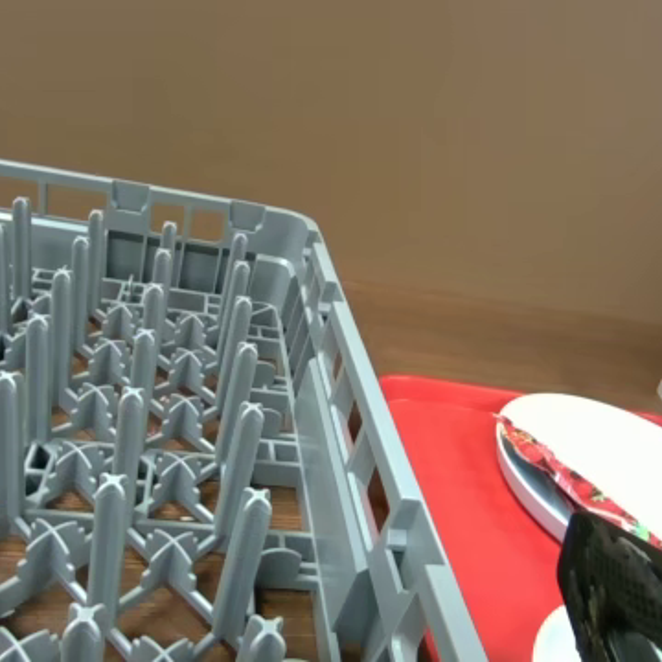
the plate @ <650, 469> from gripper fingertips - 44.8 centimeters
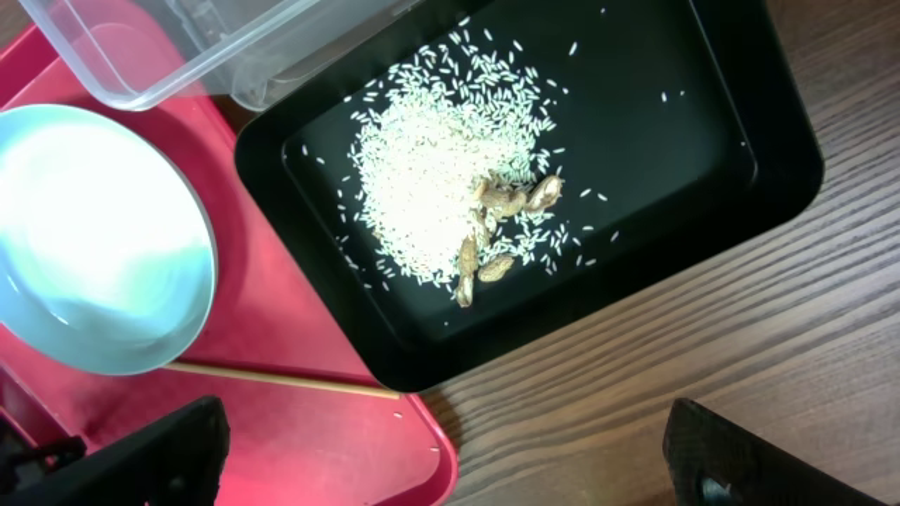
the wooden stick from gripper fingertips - 31.9 centimeters
